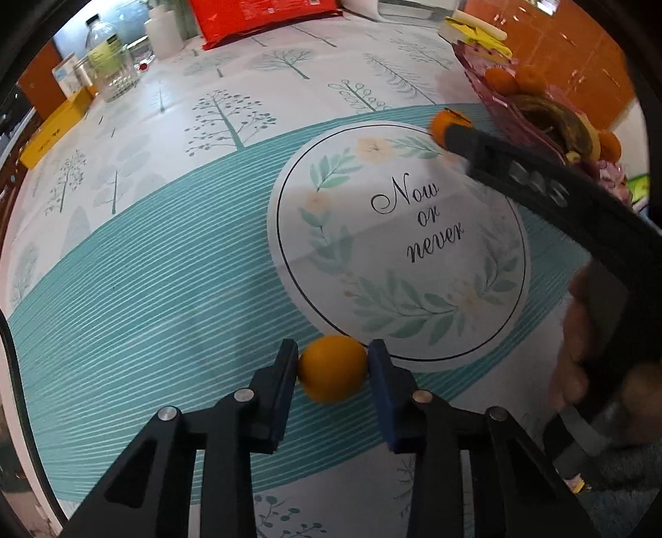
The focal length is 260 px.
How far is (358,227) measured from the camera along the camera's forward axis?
0.165 metres

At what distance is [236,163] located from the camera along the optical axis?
0.597ft

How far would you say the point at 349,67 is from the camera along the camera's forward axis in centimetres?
24.8

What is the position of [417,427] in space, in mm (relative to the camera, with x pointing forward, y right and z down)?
(65, 27, 48)

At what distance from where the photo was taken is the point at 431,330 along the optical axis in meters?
0.144

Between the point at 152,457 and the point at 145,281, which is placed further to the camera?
the point at 145,281

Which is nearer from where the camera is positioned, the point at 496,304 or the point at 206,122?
the point at 496,304

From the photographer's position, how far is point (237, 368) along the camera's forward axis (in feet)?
0.430

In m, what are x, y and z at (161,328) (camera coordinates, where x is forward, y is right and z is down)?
(0.136, -0.108, 0.036)

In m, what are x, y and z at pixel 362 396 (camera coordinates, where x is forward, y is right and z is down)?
(0.129, 0.018, 0.070)

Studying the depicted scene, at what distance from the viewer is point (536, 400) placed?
12.6cm

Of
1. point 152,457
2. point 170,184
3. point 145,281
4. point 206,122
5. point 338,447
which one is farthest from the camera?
point 206,122

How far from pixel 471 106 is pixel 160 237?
35.5 centimetres

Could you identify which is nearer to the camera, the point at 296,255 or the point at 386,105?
the point at 296,255

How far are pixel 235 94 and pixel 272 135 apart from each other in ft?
0.320

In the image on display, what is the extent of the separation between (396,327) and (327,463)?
0.089 m

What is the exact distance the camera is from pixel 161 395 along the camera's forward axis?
12.1cm

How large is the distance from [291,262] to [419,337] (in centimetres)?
8.8

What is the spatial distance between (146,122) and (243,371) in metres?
0.296

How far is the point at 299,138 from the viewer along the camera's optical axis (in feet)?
0.633

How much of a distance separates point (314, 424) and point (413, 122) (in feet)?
0.845

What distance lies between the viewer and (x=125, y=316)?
136 mm

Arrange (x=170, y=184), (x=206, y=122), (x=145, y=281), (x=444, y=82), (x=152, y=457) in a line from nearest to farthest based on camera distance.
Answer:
(x=152, y=457), (x=145, y=281), (x=170, y=184), (x=206, y=122), (x=444, y=82)
